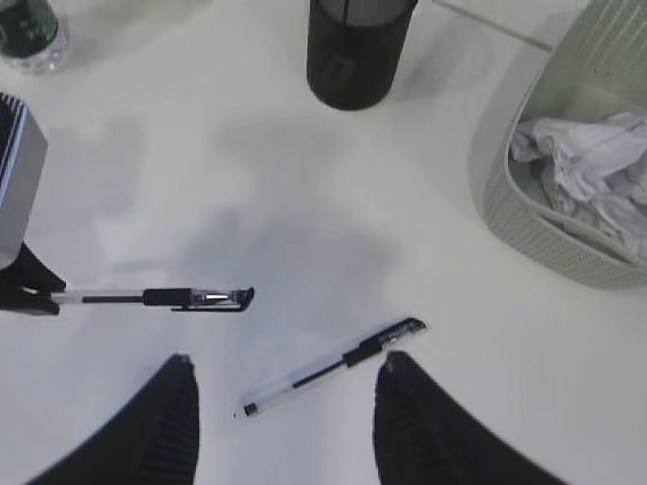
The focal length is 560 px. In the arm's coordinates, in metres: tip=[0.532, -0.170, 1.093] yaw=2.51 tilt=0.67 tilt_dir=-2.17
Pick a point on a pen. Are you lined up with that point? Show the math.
Pen: at (375, 344)
Where the gripper would land if lowered vertically: (288, 386)
Error right in the picture ≈ 0.067 m
Error up in the picture ≈ 0.030 m
Picture right, in the arm's axes = (cos(yaw), sin(yaw)) = (cos(2.51), sin(2.51)) = (-0.807, 0.590)
Picture up, in the arm's axes = (-sin(yaw), cos(yaw)) = (-0.590, -0.807)
Move = error right × picture right + error up × picture up = 0.067 × (-0.807, 0.590) + 0.030 × (-0.590, -0.807) = (-0.072, 0.015) m
Target = tip + move = (0.532, -0.170) + (-0.072, 0.015) = (0.460, -0.155) m
Distance to move = √((-0.072)² + 0.015²) = 0.074 m
Lined up (within 0.02 m)? 0.074 ≥ 0.02, so no
